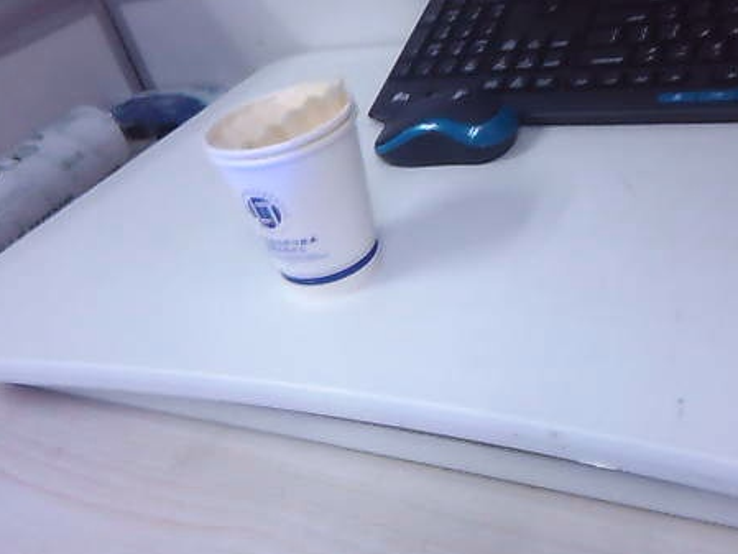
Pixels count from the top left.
Measured across, the small white paper cup comes to 6 cm.
At full length, the small white paper cup measures close to 10 cm.
A straight line from the small white paper cup located at column 293, row 191 to the flat white board table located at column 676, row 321 would be 18 cm long.
The flat white board table sits 32 cm from the camera.
